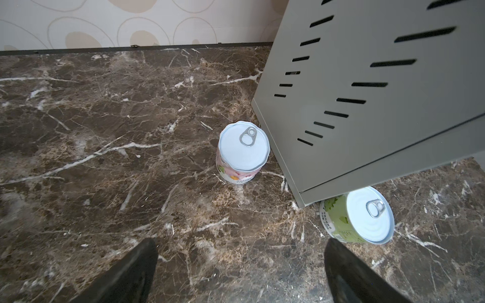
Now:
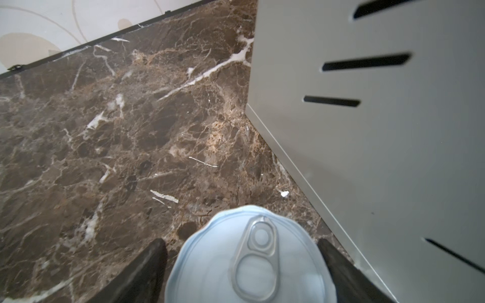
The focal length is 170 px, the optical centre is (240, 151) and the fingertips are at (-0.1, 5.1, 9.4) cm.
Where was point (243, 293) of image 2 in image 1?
[242, 142]
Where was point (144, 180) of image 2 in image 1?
[198, 116]
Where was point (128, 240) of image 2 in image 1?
[188, 137]
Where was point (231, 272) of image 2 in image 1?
[240, 137]
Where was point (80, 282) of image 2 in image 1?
[165, 146]
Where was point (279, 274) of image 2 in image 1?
[254, 140]
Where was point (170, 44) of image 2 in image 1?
[220, 61]
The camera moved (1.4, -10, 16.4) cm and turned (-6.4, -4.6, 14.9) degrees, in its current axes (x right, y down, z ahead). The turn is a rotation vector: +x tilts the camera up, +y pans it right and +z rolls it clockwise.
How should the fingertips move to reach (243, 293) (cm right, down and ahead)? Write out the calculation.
Match in image 1: (242, 142)
Lens distortion: small
Corrected for the turn = (242, 142) rotated by (6.4, 4.6, -14.9) degrees = (251, 121)
Shift in y = 121 − 293 = -172 px
Pixels from centre = 121 − 151 = -30 px
Depth = (focal length × move down − pixels from centre × move ahead) / shift = (170 × (-10) − (-30) × 16.4) / (-172) = (-1700 − (-492)) / (-172) = -1208 / (-172) = 7.0 cm
Right of the camera ≈ 0.1 cm
Down from the camera ≈ 5.5 cm
Offset = (right, down, depth) − fingertips = (0.1, 5.5, 7.0) − (-0.1, 5.1, 9.4) = (0.2, 0.4, -2.4) cm
Is that point where the fingertips would close? yes
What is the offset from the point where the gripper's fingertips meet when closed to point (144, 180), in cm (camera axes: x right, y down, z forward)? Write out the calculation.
Match in image 1: (198, 116)
Lens distortion: small, but non-square pixels can throw off triangulation
Depth by eye ≈ 14.9 cm
Right of the camera ≈ -8.5 cm
Down from the camera ≈ 2.4 cm
Offset = (right, down, depth) − fingertips = (-8.5, 2.4, 14.9) − (-0.1, 5.1, 9.4) = (-8.4, -2.7, 5.5) cm
Is that point where the fingertips would close? no
